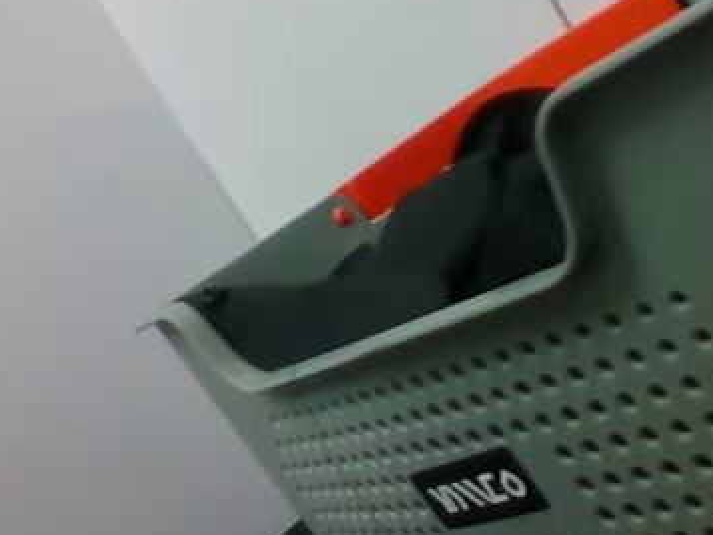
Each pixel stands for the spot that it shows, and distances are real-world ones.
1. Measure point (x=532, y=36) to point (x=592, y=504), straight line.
About 36.2 cm
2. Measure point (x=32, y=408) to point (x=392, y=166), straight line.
About 35.2 cm
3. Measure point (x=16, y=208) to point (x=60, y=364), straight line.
About 11.2 cm
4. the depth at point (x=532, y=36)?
About 63.6 cm
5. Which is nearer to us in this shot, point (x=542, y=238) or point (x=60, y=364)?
Point (x=542, y=238)
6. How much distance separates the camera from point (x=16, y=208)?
About 86.0 cm
